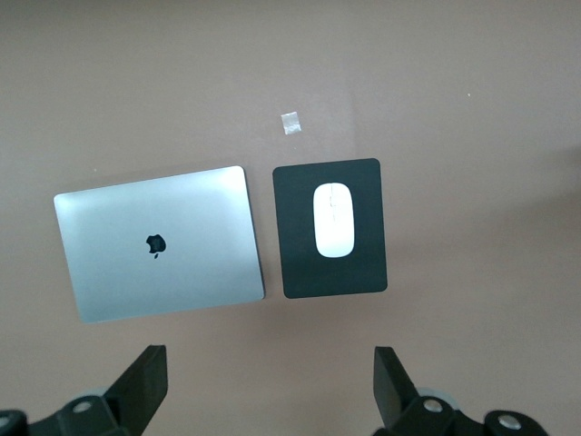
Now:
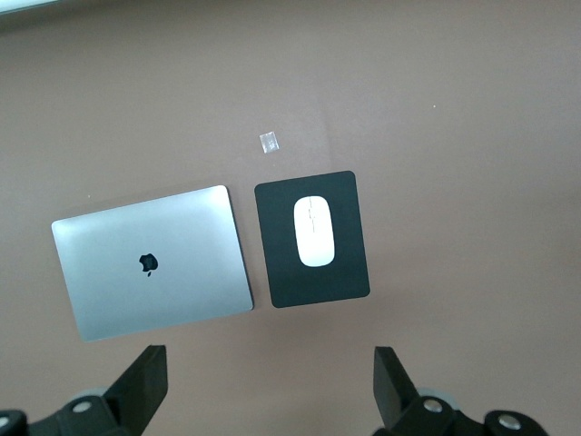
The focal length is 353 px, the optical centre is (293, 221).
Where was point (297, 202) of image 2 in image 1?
[317, 188]
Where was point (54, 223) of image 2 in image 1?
[56, 197]
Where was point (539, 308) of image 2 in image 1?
[561, 312]
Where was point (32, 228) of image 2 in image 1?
[32, 201]
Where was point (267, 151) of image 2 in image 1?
[288, 132]
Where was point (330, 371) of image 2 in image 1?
[341, 365]
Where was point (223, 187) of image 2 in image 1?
[240, 168]
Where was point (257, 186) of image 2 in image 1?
[275, 169]
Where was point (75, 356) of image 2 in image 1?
[74, 337]
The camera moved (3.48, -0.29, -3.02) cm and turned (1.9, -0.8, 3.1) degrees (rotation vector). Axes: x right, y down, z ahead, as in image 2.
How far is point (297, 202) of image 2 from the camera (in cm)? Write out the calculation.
In image 1: (317, 188)
Lens distortion: small
With the camera's turn undone = (317, 188) rotated by (-1.9, 0.8, -3.1) degrees = (320, 198)
Shift in x = 320 - 297 = 23 px
Pixels from centre = 320 - 293 = 27 px
Depth = (focal length * move right - pixels from centre * move ahead) / shift = (353 * 3.48 - 27 * (-3.02)) / 23 = (1228.44 - (-81.54)) / 23 = 1309.98 / 23 = 57.0 cm
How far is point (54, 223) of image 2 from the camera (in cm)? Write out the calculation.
In image 1: (56, 197)
Lens distortion: small
With the camera's turn undone = (56, 197) rotated by (-1.9, 0.8, -3.1) degrees = (63, 221)
Shift in x = 63 - 54 = 9 px, too small to triangulate
Estimated depth ~ 58.2 cm
